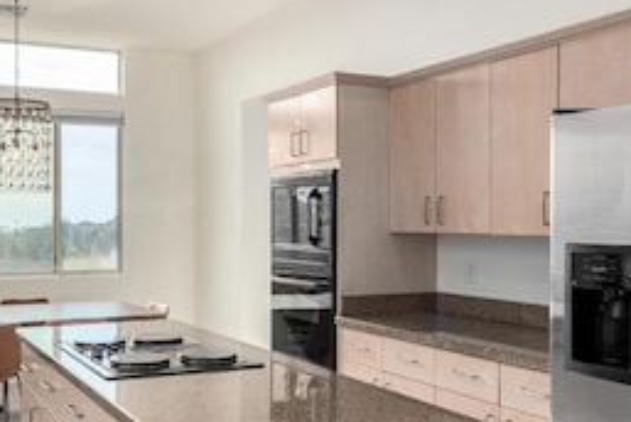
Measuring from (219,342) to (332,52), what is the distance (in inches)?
105

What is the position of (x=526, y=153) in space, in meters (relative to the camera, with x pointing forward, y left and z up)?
(3.40, -0.86, 0.24)

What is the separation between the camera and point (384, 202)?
419 centimetres

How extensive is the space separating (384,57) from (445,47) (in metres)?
0.51

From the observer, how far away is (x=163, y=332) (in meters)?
3.09

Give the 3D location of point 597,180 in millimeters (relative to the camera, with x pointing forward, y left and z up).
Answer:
(2532, -844, 97)

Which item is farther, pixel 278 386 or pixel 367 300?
pixel 367 300

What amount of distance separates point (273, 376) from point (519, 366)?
115 cm

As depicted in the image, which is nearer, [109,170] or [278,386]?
[278,386]

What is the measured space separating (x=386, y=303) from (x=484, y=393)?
1029 mm

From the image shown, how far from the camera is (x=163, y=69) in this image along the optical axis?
271 inches

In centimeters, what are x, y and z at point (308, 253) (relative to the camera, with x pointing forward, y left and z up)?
(427, 6, -23)

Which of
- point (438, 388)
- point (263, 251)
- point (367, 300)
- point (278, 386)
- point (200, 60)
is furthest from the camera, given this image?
point (200, 60)

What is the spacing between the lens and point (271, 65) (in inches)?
228

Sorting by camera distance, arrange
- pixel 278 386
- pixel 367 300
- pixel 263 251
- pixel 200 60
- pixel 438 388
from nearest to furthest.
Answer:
pixel 278 386 → pixel 438 388 → pixel 367 300 → pixel 263 251 → pixel 200 60

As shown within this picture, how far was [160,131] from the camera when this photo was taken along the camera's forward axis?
6.86m

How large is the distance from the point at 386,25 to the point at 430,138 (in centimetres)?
95

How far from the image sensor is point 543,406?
2965 millimetres

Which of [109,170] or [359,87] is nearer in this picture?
[359,87]

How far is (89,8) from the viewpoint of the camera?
5433 millimetres

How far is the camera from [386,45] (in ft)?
14.9

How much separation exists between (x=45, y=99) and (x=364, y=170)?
3.38 m

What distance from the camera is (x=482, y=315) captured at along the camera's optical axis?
3989mm
